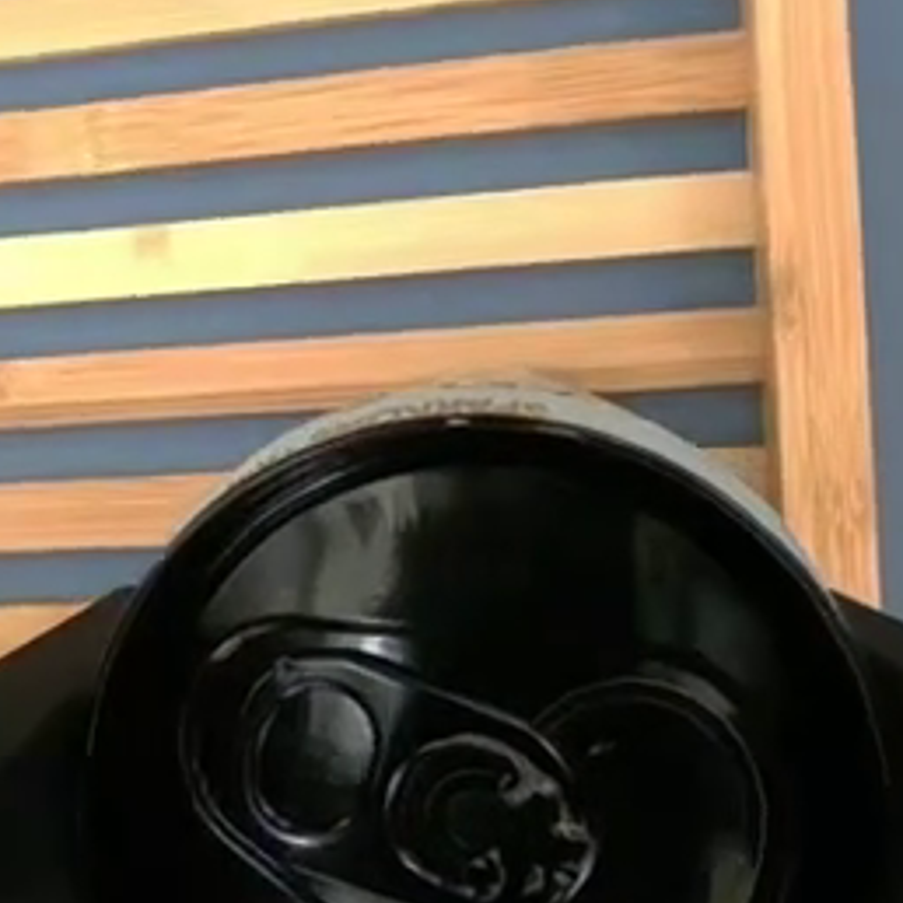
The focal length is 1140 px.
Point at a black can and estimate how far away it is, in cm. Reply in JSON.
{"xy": [481, 813], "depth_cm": 7.9}
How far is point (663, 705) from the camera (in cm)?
7.8
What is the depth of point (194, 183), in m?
0.231
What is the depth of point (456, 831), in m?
0.079
